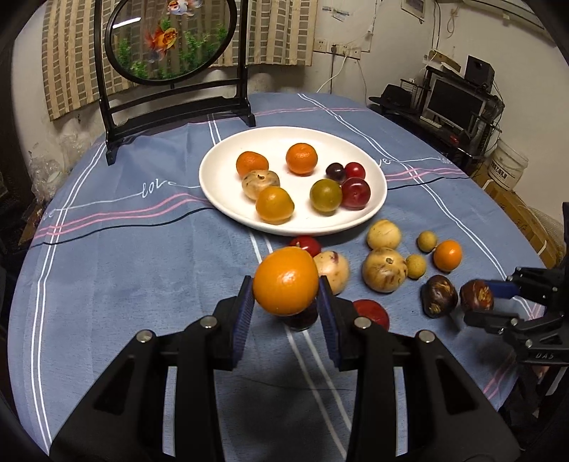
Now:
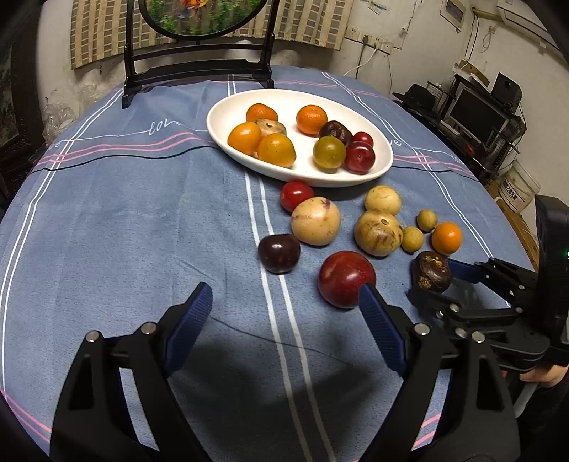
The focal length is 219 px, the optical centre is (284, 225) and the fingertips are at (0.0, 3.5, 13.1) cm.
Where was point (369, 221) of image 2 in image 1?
[376, 265]
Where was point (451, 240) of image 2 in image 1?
[452, 257]
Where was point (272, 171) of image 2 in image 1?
[276, 230]
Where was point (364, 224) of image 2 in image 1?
[371, 267]
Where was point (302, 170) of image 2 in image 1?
[303, 218]
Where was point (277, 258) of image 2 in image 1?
[298, 317]
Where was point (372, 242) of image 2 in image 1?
[381, 283]
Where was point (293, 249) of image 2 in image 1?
[313, 307]
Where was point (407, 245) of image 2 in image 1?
[412, 273]
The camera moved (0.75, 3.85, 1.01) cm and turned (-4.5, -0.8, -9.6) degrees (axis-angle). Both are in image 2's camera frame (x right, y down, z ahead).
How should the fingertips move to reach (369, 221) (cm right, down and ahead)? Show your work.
Match in image 1: (376, 265)
Lens distortion: too large to triangulate
Estimated depth ≈ 17.8 cm
Right of the camera ≈ 7.3 cm
Down from the camera ≈ -0.3 cm
From the fingertips = (right, down, depth) - fingertips = (7.3, -0.3, 17.8) - (0.0, 3.5, 13.1) = (7.3, -3.8, 4.7) cm
Between the fingers? no
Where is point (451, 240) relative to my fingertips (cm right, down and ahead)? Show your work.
Match in image 1: (452, 257)
Lens distortion: too large to triangulate
Estimated depth ≈ 18.4 cm
Right of the camera ≈ 17.8 cm
Down from the camera ≈ 1.6 cm
From the fingertips = (right, down, depth) - fingertips = (17.8, 1.6, 18.4) - (0.0, 3.5, 13.1) = (17.8, -1.9, 5.3) cm
Between the fingers? no
